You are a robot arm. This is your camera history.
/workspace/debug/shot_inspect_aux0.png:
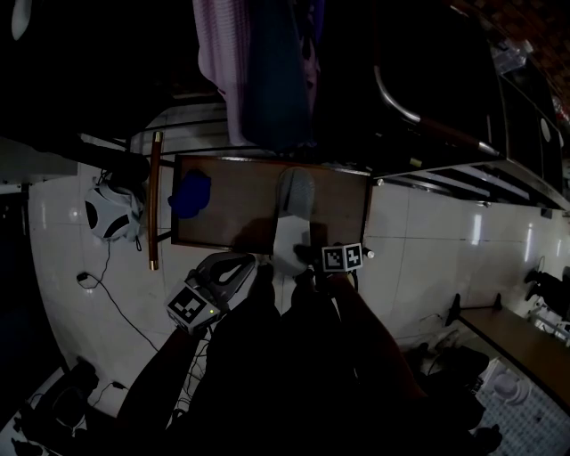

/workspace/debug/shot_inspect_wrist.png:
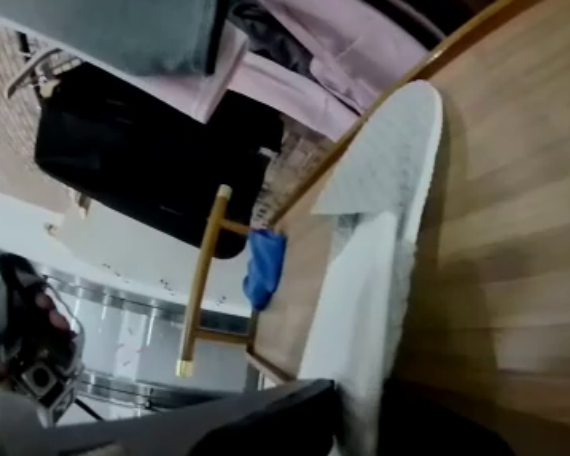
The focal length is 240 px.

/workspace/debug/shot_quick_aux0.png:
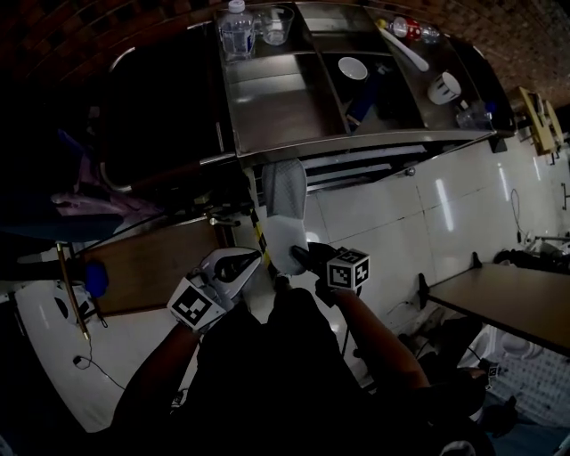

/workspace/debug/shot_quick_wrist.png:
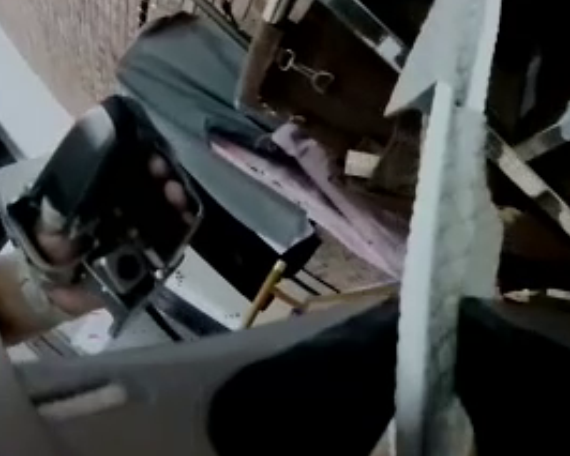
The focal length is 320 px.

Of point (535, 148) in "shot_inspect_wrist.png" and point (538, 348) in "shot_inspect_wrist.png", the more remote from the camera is point (535, 148) in "shot_inspect_wrist.png".
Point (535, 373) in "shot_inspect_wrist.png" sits 4.5 cm from the camera.
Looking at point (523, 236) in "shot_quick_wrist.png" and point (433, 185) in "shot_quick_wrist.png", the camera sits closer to point (433, 185) in "shot_quick_wrist.png".
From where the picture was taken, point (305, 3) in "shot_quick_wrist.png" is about 27.0 cm away.
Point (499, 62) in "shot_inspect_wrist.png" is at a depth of 10.2 cm.
